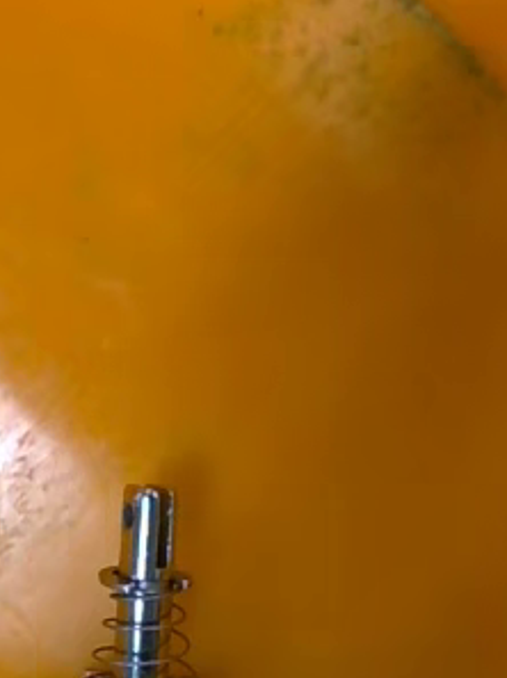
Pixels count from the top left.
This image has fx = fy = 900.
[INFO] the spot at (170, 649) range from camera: 3.7 inches
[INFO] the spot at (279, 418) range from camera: 4.0 inches
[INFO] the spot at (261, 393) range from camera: 4.0 inches
